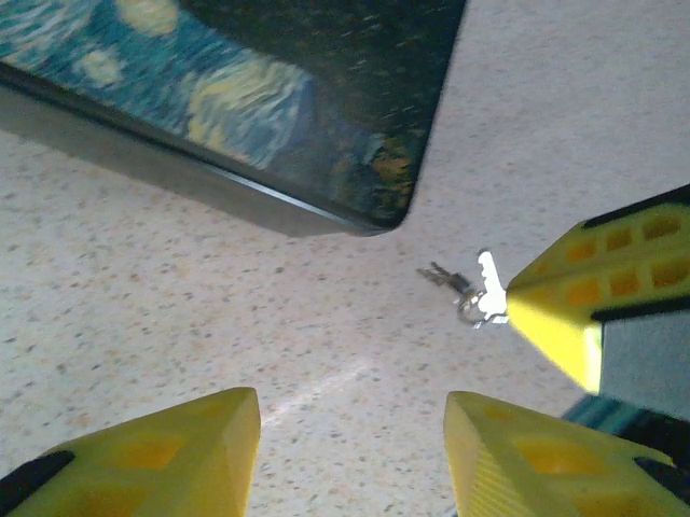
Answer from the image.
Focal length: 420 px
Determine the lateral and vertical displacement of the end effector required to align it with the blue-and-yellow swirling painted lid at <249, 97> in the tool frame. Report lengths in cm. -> left 3.1cm, up 5.9cm
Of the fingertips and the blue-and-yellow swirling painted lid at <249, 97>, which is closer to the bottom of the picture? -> the fingertips
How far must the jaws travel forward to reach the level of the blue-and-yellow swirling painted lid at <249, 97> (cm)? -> 6.6cm
